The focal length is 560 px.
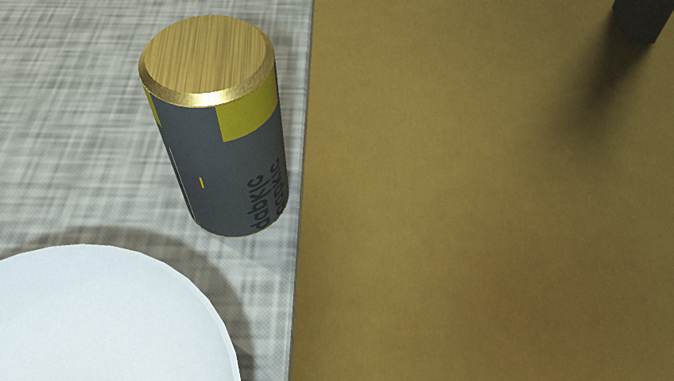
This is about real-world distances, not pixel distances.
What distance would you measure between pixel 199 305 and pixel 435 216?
109.1 centimetres

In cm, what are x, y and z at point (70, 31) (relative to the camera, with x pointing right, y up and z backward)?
(-22.4, 13.4, -46.9)

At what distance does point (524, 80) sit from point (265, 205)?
1439 millimetres

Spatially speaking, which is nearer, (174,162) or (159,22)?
(174,162)

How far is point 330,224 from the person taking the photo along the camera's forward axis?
130.8 centimetres

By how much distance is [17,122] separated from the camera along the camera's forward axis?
407 millimetres

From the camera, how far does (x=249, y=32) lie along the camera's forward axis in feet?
0.914

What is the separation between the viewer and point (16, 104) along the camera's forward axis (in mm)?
418

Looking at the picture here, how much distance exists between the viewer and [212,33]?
27.8 centimetres

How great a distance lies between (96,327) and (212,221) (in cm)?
8.5

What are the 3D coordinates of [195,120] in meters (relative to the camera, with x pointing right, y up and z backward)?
(-0.066, 0.033, -0.261)

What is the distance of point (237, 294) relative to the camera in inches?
12.87

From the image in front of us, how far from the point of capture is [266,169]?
1.013 feet

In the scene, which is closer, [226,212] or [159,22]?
[226,212]

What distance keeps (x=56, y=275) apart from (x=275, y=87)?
0.502ft

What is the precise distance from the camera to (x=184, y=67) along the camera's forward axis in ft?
0.861

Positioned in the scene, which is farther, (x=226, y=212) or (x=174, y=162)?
(x=226, y=212)

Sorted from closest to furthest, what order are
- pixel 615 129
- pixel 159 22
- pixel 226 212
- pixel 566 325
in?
pixel 226 212 < pixel 159 22 < pixel 566 325 < pixel 615 129

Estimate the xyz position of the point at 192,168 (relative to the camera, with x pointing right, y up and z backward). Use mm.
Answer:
(-76, 12, -293)

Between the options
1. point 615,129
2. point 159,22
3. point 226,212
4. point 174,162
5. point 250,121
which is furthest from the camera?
point 615,129

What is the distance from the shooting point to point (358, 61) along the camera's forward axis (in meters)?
1.649

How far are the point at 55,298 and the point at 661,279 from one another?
127.9 cm

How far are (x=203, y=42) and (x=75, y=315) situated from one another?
16.2 centimetres
